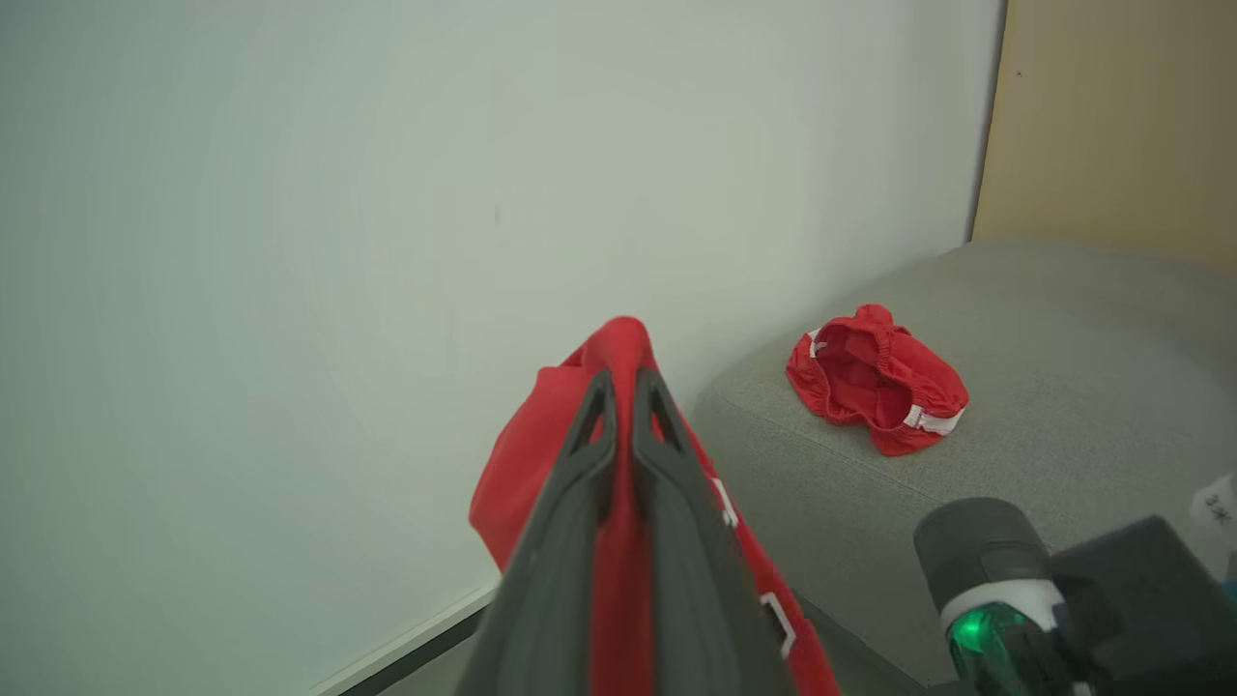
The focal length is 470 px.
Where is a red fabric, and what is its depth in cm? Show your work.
Location: (874, 373)
Edges: (818, 332), (938, 440)
Size in the image = sqrt((938 - 818)^2 + (440 - 332)^2) = 161 px
Physical size: about 17.1 cm
Depth = focal length * physical size / size in the image = 470 * 17.1 / 161 = 49.9 cm
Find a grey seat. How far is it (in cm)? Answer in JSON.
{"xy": [1084, 334], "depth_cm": 60.1}
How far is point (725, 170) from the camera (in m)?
0.760
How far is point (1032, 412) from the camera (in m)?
0.491
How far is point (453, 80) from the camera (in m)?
0.490
